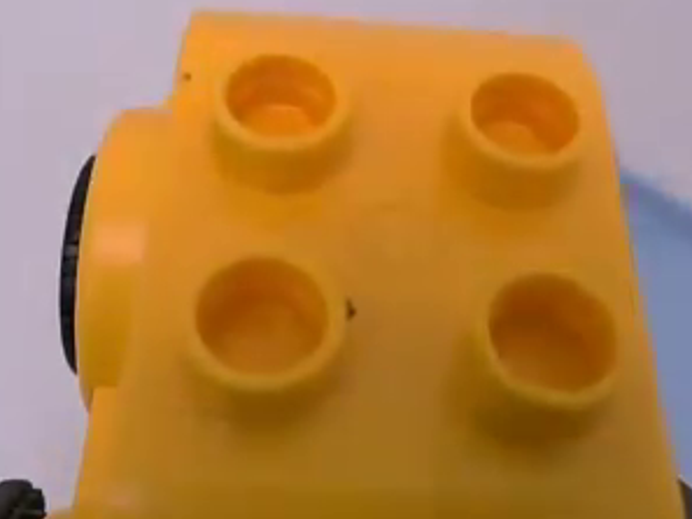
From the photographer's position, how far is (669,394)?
0.882 feet

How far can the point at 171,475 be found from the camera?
5.4 centimetres

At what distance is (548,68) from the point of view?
0.07 metres

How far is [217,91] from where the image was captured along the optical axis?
0.07m

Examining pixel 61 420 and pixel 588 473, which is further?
pixel 61 420

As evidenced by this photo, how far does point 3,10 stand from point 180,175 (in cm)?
22.0

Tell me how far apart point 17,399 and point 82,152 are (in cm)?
6.9

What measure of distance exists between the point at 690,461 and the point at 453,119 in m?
0.23

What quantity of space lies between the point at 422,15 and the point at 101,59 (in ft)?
0.34

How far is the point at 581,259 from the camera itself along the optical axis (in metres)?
0.06

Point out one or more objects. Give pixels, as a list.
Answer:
- black wheel (71, 271)

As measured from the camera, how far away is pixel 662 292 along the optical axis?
278mm

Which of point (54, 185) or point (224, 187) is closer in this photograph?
point (224, 187)

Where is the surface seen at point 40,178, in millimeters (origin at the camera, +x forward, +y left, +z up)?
(245, 83, 22)

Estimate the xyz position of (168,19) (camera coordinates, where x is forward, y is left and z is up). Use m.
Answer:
(0.268, 0.053, 0.072)

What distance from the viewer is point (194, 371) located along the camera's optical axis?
0.182ft

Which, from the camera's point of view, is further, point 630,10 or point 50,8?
point 630,10

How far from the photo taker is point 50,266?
240mm
